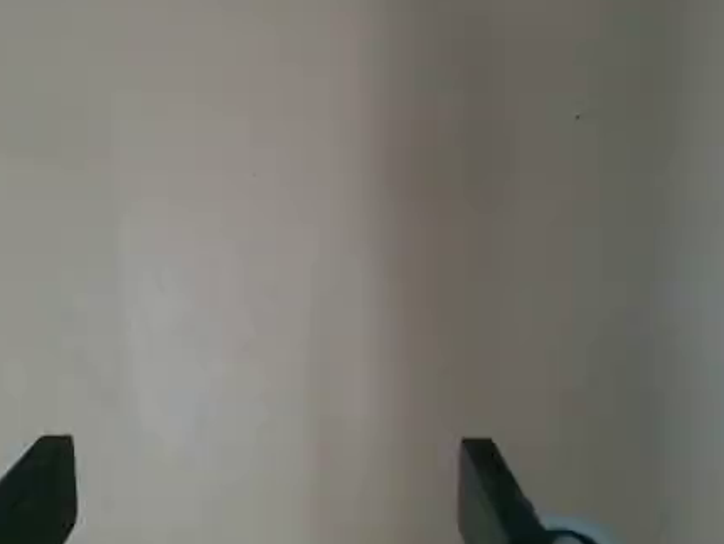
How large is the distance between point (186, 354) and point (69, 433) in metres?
0.137

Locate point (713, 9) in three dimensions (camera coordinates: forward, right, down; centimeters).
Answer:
(60.9, 31.9, -24.0)

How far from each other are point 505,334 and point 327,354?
169 millimetres

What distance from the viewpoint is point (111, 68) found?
0.571 meters

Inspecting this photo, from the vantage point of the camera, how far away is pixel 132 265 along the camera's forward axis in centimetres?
59.4

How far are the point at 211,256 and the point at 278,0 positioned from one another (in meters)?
0.242

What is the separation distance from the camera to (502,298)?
626 millimetres

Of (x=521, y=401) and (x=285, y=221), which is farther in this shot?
(x=521, y=401)

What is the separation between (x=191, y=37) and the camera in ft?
1.881

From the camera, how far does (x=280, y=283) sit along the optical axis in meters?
0.608

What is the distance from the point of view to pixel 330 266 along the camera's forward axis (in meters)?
0.610

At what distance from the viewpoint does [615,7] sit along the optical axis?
0.602m

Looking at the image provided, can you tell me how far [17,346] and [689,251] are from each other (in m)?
0.637

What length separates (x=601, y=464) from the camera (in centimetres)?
65.3

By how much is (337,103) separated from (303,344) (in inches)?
8.88

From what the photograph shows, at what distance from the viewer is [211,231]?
0.596m

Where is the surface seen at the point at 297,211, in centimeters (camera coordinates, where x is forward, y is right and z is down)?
(60.1, -6.1, -5.6)

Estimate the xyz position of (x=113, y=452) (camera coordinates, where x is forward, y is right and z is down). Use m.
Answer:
(0.614, -0.237, 0.172)

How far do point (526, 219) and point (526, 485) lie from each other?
255mm
